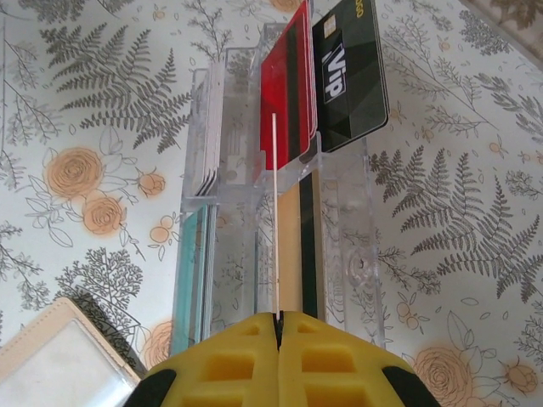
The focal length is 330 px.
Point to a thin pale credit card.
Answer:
(276, 212)

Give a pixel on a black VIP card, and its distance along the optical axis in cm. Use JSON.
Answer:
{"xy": [349, 76], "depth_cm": 16.2}

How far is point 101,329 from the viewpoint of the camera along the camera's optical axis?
0.691 ft

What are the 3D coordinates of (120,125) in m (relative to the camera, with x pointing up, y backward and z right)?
(0.060, -0.256, -0.117)

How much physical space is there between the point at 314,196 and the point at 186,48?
20.8cm

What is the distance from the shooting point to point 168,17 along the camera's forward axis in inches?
11.52

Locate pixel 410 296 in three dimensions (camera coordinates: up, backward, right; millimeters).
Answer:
(-65, -230, 97)

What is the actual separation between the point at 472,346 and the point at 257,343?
216mm

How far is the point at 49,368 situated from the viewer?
0.636 ft

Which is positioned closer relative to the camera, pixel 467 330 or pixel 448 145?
pixel 467 330

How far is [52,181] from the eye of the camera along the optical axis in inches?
9.39

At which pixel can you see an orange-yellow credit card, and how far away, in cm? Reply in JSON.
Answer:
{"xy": [293, 246], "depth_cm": 15.3}

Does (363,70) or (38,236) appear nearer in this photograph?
(363,70)

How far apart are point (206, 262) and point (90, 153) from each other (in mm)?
140

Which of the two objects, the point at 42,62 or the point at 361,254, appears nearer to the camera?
the point at 361,254

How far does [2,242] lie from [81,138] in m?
0.089

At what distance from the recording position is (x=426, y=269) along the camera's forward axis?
0.777ft

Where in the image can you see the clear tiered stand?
[339, 255]

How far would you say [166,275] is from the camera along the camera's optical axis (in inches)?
8.80

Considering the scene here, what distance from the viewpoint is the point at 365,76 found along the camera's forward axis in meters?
0.154

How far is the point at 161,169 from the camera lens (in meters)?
0.247

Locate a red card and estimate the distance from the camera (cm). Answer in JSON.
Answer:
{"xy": [288, 93], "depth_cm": 17.8}
